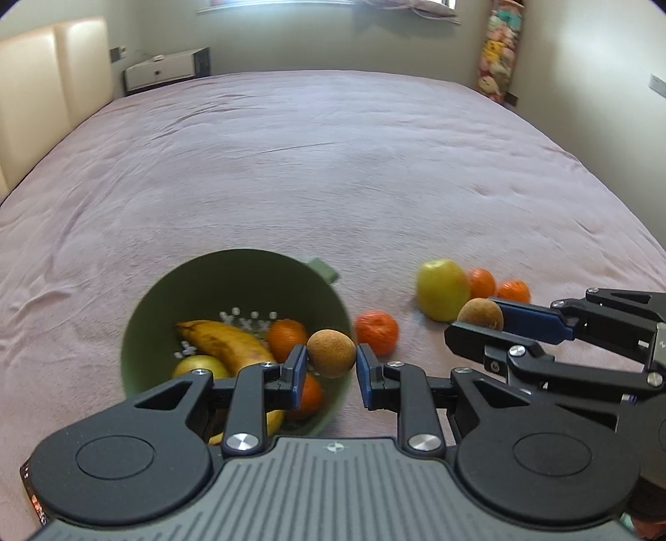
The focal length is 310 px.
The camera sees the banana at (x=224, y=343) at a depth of 253 mm.
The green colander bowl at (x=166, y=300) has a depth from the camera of 260 mm.
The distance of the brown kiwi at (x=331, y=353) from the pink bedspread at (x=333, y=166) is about 483 mm.
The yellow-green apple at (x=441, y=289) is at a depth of 310 mm.
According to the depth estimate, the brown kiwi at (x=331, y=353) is 144 mm from the camera.
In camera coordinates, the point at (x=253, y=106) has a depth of 814 mm.
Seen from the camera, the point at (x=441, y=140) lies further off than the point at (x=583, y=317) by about 578 mm.
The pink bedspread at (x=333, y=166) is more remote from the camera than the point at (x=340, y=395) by 353 mm.
